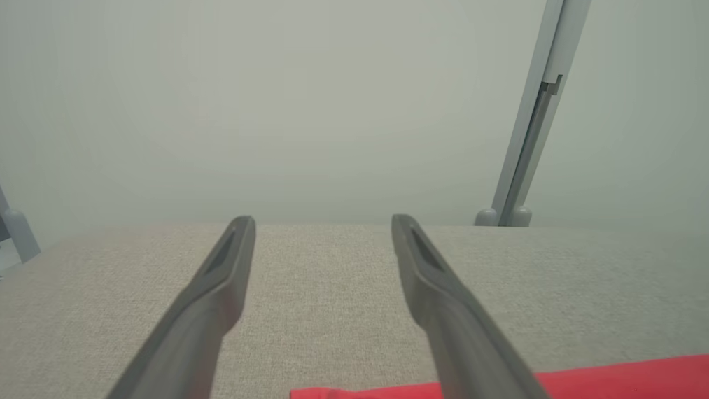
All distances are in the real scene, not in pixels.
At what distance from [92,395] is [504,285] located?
0.320 m

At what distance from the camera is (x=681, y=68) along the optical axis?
24.71 inches

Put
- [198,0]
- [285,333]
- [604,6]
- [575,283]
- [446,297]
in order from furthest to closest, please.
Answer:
[604,6], [198,0], [575,283], [285,333], [446,297]

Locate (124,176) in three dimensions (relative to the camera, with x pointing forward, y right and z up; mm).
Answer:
(603, -428, 43)

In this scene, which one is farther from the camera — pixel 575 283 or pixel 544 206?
pixel 544 206

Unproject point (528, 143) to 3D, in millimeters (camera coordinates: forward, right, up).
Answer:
(678, 334, 108)

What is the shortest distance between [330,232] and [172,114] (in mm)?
389

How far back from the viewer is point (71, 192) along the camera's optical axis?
0.603 meters

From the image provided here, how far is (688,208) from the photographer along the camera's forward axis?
0.768 m

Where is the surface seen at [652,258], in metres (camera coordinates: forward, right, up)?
(0.375, 0.318, -0.063)

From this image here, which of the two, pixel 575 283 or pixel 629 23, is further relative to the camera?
pixel 629 23

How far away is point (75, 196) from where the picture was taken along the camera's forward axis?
0.608 meters

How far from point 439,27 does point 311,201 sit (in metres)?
0.375

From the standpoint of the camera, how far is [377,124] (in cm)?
62.0

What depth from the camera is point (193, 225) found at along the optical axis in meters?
0.390

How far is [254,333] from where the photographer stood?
24.6cm

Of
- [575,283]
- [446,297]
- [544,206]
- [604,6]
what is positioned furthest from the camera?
[544,206]

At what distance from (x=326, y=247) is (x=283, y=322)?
0.110 m

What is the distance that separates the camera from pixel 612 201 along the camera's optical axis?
74.3 cm

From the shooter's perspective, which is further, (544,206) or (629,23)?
(544,206)

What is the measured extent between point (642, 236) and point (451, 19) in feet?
1.342

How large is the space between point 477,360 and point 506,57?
2.102ft

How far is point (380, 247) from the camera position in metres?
0.357
